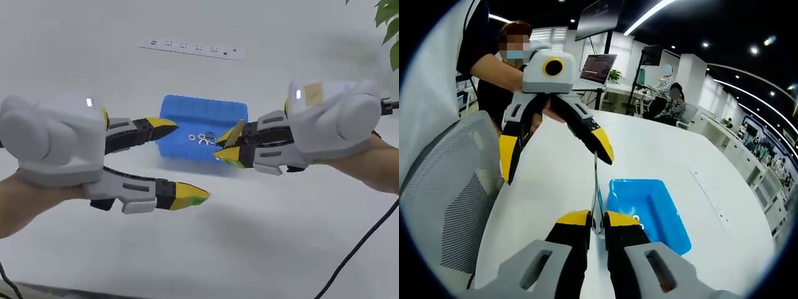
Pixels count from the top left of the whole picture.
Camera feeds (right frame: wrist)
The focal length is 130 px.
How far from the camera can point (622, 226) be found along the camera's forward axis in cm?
8.0

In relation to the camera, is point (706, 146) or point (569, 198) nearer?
point (569, 198)

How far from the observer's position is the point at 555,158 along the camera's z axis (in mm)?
335

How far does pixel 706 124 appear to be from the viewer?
223.7 cm

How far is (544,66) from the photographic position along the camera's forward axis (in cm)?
13.1

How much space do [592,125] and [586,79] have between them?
85.6 cm

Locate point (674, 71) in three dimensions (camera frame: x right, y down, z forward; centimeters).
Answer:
(267.0, -285.8, 343.9)

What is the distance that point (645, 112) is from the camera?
2199 mm

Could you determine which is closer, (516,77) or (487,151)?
(516,77)

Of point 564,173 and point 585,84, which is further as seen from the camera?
point 585,84

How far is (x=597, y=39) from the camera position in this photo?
3.036 m

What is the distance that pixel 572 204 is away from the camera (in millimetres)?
237

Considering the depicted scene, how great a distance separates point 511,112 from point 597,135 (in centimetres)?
11.3

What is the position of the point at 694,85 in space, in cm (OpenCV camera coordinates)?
(296.5, -208.0, 292.8)

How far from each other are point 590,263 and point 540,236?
9.1cm

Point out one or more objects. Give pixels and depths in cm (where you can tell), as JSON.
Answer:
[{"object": "mesh chair", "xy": [448, 206]}, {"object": "tweezers", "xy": [596, 186]}, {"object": "container", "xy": [648, 209], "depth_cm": 25.3}]

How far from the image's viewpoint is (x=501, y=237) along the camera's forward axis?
140 mm

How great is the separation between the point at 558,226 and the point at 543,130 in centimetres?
42.4
